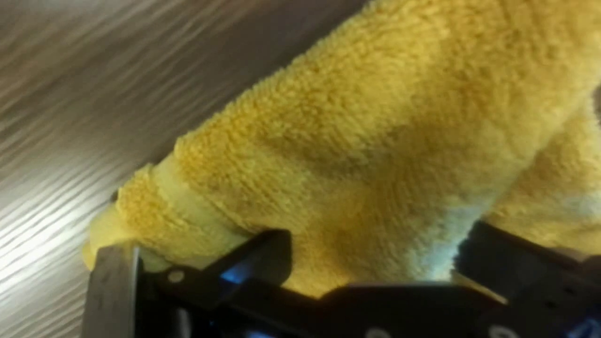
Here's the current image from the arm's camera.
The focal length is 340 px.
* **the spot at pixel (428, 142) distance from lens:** 119 mm
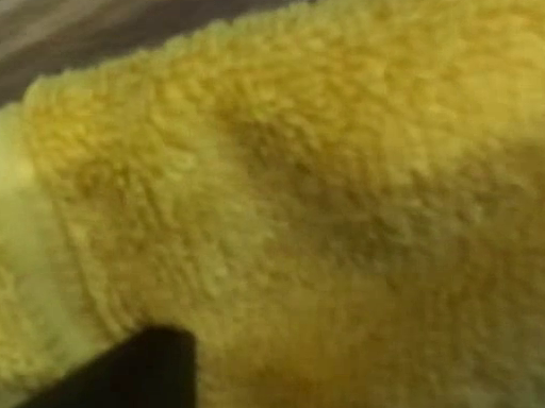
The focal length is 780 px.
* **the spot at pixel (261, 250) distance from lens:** 125 mm
